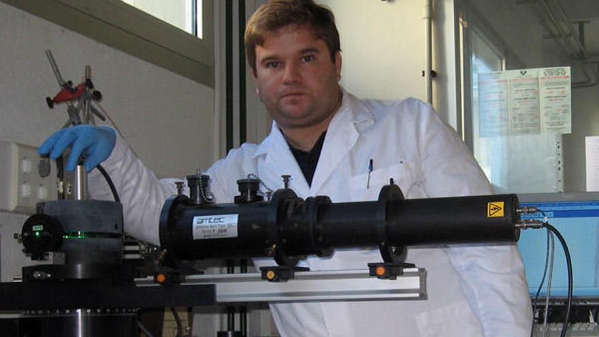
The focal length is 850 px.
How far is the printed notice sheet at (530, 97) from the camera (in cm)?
296.1
